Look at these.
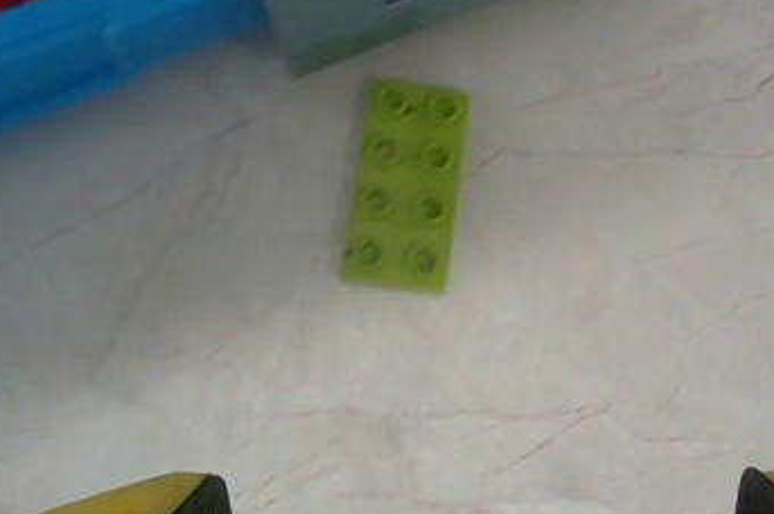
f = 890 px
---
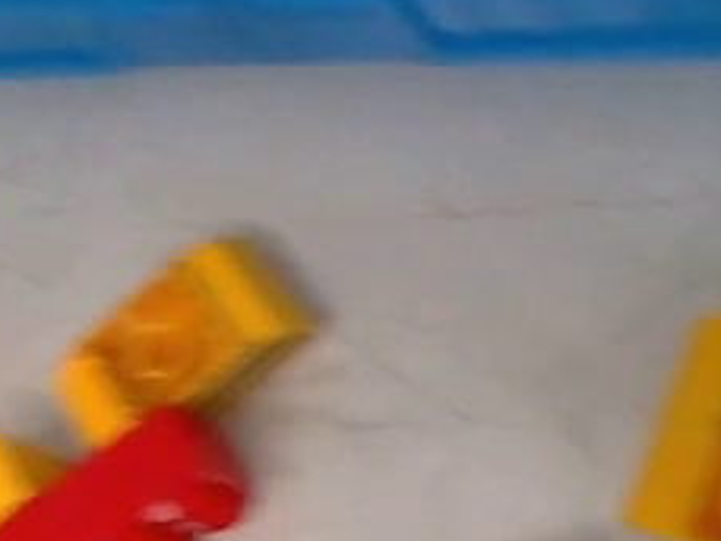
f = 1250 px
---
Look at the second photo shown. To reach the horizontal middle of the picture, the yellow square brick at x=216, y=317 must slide right.
